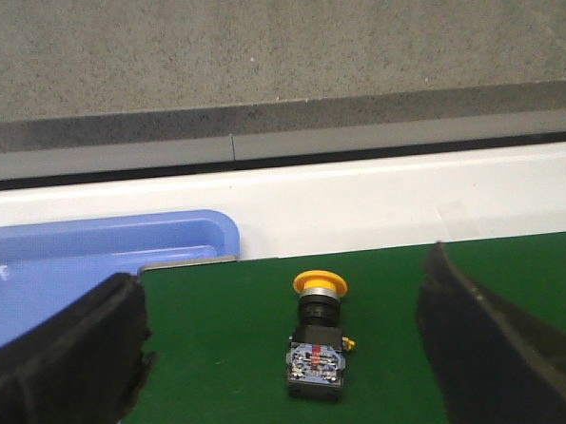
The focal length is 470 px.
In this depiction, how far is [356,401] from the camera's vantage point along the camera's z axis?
1.005ft

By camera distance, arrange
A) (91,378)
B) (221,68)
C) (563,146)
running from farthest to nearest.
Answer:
(563,146)
(221,68)
(91,378)

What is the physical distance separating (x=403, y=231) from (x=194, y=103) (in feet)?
0.820

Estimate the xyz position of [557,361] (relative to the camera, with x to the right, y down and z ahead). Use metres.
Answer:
(0.040, 0.022, 0.070)

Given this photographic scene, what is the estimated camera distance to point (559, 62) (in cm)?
49.7

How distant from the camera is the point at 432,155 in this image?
0.548m

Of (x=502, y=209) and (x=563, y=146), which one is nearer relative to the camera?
(x=502, y=209)

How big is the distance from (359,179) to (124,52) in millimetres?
308

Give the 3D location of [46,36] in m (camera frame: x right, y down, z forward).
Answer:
(-0.287, -0.213, 0.562)

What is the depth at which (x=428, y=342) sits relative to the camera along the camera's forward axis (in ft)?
0.353

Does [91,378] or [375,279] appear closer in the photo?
[91,378]

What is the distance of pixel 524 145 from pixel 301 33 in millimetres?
298

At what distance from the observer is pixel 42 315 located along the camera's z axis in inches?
16.72

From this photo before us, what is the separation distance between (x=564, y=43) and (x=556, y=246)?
0.279 meters

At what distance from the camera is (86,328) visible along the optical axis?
8.3 cm

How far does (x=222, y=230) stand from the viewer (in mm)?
447

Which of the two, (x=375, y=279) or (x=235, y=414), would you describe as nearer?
(x=235, y=414)

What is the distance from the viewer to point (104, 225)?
0.447m

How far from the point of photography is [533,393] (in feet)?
0.232

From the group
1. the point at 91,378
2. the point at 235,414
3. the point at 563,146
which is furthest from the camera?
the point at 563,146

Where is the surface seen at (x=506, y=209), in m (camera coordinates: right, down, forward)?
(0.232, -0.003, 0.489)

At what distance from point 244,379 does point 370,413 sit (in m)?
0.083

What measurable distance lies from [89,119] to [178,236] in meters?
0.147
